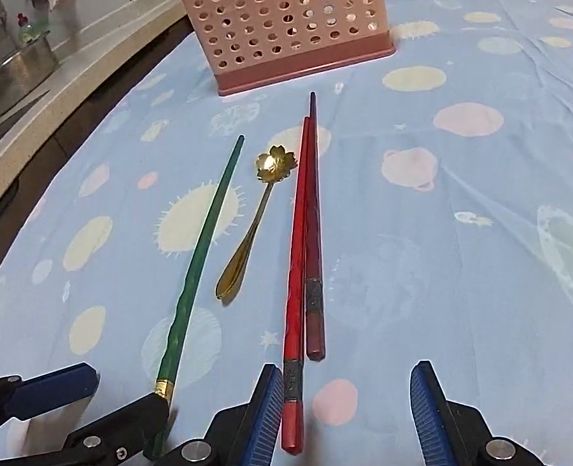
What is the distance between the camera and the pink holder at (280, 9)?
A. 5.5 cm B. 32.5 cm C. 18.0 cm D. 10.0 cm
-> B
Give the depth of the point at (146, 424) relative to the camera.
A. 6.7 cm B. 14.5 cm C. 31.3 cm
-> B
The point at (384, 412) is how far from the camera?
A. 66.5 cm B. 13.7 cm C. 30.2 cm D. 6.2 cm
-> B
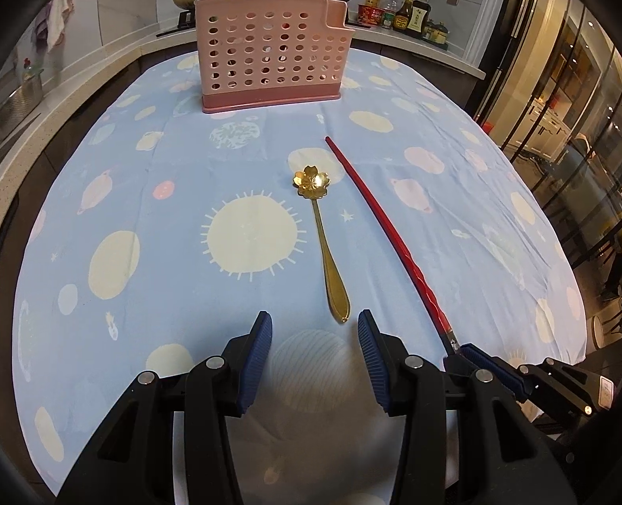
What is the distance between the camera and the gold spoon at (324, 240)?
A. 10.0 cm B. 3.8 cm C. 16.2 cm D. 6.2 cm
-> C
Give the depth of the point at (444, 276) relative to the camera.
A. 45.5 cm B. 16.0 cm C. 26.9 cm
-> B
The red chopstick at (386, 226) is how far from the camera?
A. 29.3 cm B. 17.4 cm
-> B
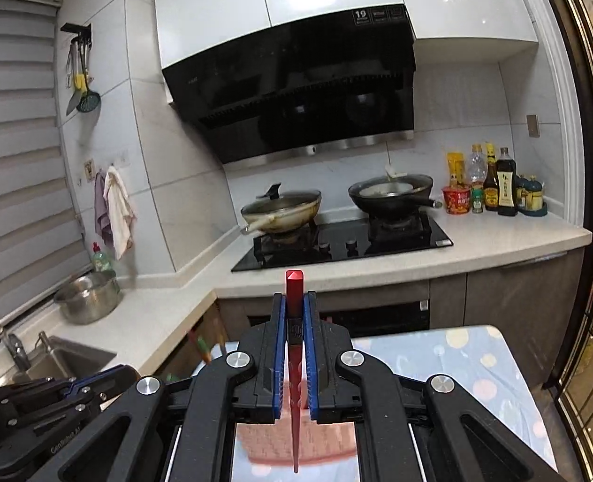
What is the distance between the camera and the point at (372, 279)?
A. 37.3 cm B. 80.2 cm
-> B
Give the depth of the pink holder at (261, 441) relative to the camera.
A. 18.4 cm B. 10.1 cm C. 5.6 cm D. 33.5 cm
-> D
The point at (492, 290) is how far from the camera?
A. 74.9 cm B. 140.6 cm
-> A
